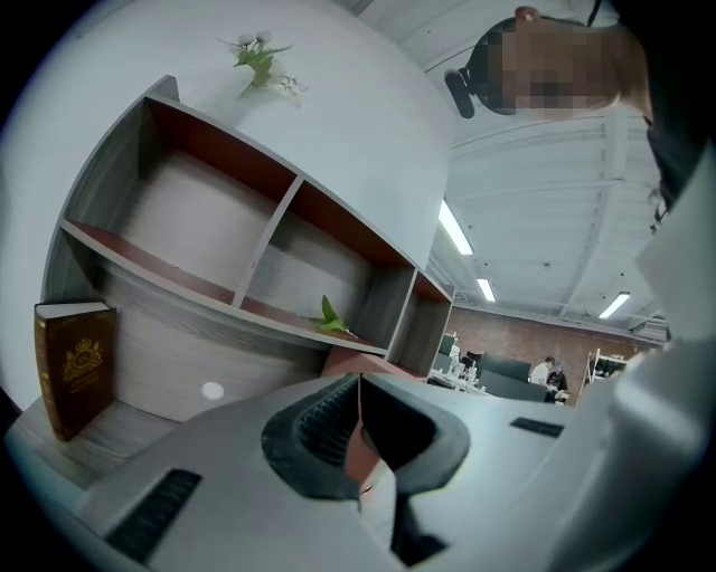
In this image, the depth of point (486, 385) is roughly 1507 mm.
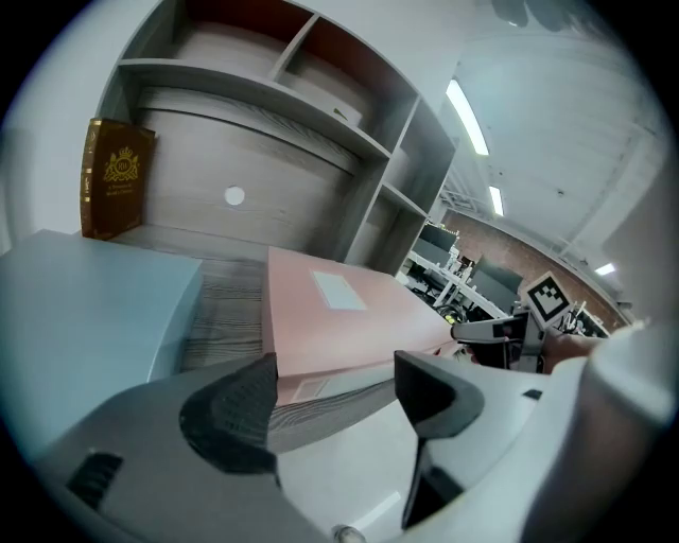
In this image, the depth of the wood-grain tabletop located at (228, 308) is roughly 191 mm.
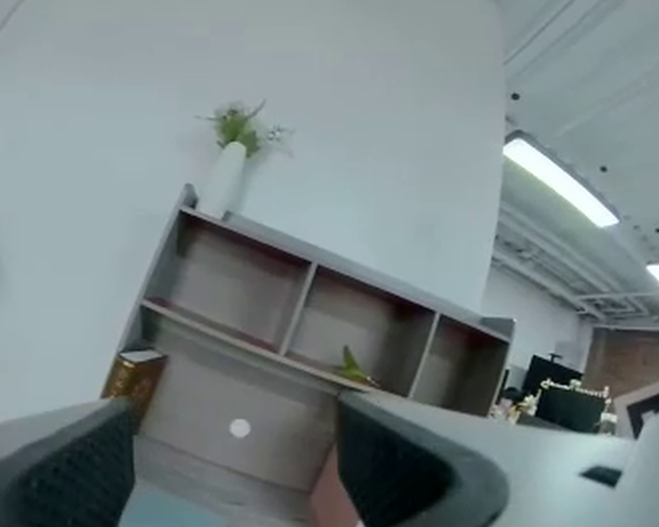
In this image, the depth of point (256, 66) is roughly 787 mm.
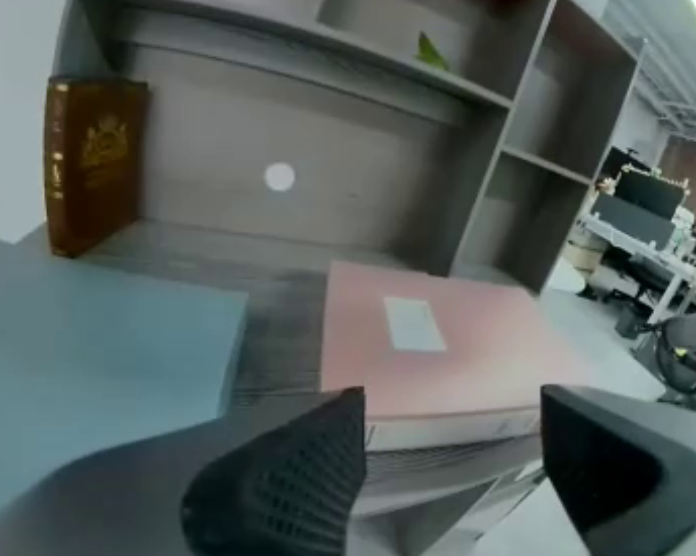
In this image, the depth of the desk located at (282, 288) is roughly 448 mm.
